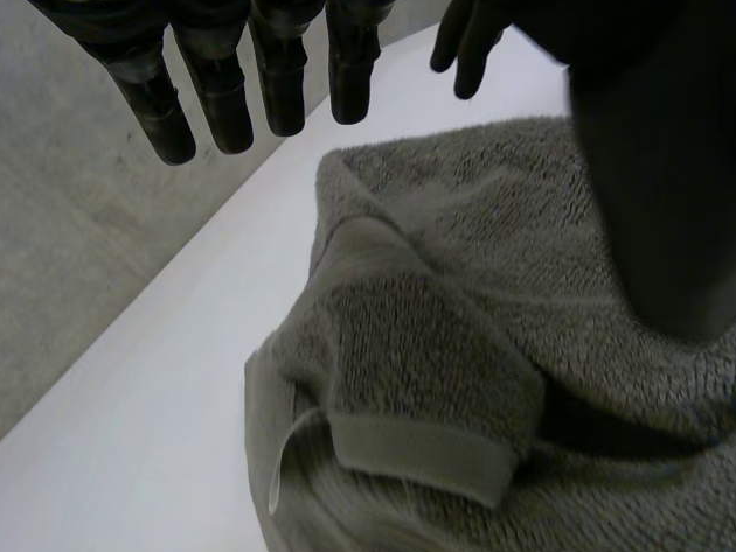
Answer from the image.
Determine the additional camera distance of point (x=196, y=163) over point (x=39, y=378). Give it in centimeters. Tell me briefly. Estimated 13.6cm.
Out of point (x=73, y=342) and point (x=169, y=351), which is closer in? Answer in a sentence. That's point (x=169, y=351).
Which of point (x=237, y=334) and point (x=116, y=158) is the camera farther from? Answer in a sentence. It's point (x=116, y=158).
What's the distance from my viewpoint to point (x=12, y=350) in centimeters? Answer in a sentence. The camera is 58.8cm from point (x=12, y=350).
